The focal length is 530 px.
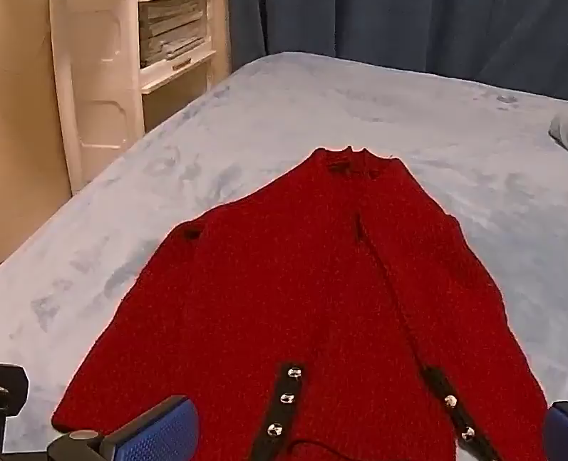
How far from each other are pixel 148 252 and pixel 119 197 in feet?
0.587

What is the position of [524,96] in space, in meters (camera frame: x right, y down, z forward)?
(0.668, -0.395, 1.375)

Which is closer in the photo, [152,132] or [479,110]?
[152,132]

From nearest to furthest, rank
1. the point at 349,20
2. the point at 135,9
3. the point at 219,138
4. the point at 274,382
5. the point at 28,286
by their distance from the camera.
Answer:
the point at 274,382 < the point at 28,286 < the point at 219,138 < the point at 135,9 < the point at 349,20

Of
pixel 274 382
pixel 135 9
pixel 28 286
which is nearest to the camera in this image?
pixel 274 382

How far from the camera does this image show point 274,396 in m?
0.436

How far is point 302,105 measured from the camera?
122.6 centimetres

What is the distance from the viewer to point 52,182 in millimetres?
1372

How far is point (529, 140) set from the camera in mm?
1118

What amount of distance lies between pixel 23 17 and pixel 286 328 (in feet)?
3.516

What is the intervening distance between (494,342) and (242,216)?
346 millimetres

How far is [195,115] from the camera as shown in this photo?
1.130 meters

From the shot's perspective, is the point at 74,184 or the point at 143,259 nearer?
the point at 143,259

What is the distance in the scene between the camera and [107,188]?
2.733 ft

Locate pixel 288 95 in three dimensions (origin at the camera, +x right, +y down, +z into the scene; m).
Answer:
(0.006, -0.329, 1.282)

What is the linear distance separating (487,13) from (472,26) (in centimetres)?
6.1

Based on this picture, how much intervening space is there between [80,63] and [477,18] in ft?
3.625

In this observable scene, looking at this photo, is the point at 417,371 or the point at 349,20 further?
the point at 349,20

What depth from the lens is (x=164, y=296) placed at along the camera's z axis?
0.569 meters

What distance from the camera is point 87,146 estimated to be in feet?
4.495

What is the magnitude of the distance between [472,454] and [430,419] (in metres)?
0.052

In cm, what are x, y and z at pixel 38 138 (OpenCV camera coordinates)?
(-64.6, -24.6, 128.2)

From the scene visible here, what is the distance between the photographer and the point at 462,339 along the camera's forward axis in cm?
52.1
